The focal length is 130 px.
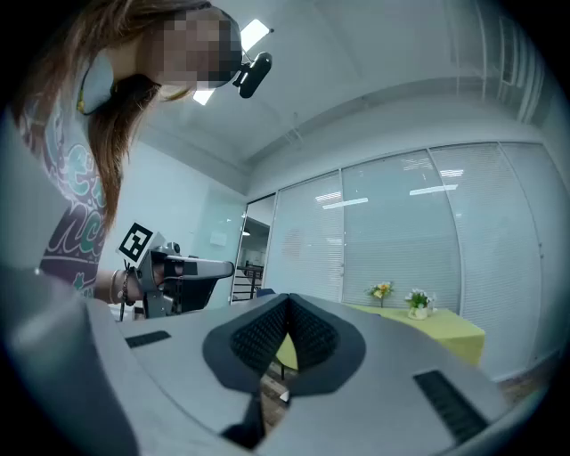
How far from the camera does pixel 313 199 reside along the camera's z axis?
5.821ft

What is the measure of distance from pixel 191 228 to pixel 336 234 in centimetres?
217.8

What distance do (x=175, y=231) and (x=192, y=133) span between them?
195.9 centimetres

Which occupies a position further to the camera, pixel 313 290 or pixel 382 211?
pixel 313 290

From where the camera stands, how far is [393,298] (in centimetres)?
89.2

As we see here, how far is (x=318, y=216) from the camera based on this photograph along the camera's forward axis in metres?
1.641

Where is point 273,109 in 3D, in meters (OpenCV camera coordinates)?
(-0.227, -1.997, 1.846)

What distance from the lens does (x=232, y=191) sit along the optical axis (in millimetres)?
2637

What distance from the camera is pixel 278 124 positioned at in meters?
2.086

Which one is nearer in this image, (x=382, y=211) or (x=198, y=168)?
(x=382, y=211)

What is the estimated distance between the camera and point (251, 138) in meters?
2.419

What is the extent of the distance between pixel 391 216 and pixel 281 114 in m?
2.294

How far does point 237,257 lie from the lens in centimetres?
253.8

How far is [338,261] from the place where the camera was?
4.312 ft

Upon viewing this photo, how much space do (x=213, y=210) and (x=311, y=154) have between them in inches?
78.12

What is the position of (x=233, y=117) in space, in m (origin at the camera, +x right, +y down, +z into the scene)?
(-0.983, -2.034, 1.965)

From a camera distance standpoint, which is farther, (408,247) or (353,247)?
(353,247)
